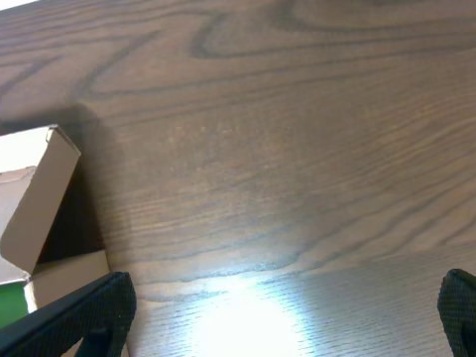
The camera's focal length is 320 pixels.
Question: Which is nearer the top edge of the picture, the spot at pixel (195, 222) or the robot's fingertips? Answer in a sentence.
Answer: The spot at pixel (195, 222) is nearer the top of the picture than the robot's fingertips.

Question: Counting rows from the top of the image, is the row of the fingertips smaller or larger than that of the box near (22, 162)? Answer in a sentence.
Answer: The row number is larger for the fingertips.

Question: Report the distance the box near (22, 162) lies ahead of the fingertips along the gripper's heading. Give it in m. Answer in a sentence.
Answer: The forward offset of the box near (22, 162) from the gripper's fingertips along the gripper's pointing direction is 0.22 m.

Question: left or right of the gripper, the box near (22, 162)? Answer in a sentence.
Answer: With respect to the fingers, the box near (22, 162) is located on the left.

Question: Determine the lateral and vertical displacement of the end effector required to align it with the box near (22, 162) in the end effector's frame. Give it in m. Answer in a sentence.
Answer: The in-plane displacement from the gripper axis to the box near (22, 162) amounts to 0.26 m to the left and 0.05 m down.

